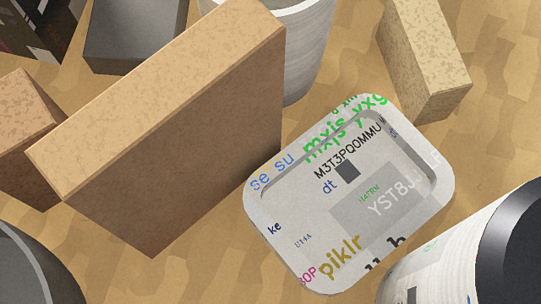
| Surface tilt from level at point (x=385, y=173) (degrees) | 0 deg |
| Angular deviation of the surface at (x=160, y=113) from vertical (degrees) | 90 deg |
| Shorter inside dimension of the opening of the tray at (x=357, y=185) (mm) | 47 mm |
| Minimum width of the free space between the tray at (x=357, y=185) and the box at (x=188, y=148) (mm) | 3 mm |
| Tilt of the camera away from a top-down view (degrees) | 18 deg |
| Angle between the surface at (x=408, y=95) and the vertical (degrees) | 0 deg |
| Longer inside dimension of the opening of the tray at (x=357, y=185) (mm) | 67 mm |
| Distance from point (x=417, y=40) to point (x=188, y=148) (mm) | 116 mm |
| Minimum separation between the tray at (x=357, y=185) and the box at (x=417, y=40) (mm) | 5 mm |
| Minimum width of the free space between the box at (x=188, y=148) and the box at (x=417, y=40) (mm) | 62 mm |
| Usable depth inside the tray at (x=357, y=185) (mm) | 10 mm |
